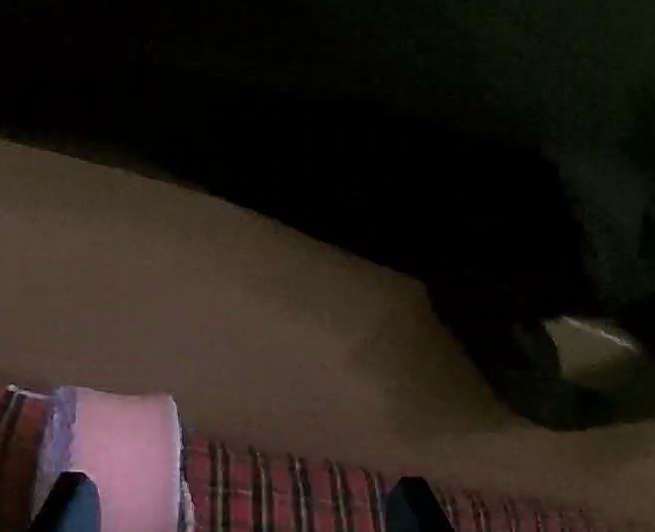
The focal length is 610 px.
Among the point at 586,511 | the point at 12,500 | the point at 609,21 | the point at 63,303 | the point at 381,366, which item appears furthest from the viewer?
the point at 586,511

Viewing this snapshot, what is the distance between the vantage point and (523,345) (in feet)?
0.636

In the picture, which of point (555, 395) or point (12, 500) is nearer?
point (12, 500)

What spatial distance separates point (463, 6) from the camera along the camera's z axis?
115mm

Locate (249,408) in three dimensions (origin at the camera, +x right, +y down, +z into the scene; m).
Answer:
(-0.028, 0.052, 0.214)

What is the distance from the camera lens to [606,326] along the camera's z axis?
0.209 m

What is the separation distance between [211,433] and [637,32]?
7.52 inches

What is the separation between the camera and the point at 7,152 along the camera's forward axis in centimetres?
15.6

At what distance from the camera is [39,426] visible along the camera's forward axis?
0.184 m

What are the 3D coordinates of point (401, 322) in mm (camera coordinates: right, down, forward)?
(24, 18, 198)

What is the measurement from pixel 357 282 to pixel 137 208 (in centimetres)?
7.0

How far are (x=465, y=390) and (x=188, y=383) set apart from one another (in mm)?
100

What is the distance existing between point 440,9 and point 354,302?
0.101 m

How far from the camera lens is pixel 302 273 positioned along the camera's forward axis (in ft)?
0.608

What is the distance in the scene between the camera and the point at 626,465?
0.251 meters

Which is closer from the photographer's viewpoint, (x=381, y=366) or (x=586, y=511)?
(x=381, y=366)

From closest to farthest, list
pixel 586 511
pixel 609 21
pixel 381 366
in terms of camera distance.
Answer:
pixel 609 21 → pixel 381 366 → pixel 586 511

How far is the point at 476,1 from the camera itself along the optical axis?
115 millimetres

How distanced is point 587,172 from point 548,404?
103mm

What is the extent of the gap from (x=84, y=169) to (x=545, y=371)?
6.41 inches

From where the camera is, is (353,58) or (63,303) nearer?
(353,58)

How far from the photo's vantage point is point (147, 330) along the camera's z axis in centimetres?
19.3

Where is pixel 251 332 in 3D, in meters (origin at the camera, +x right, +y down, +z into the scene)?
(-0.025, 0.022, 0.196)
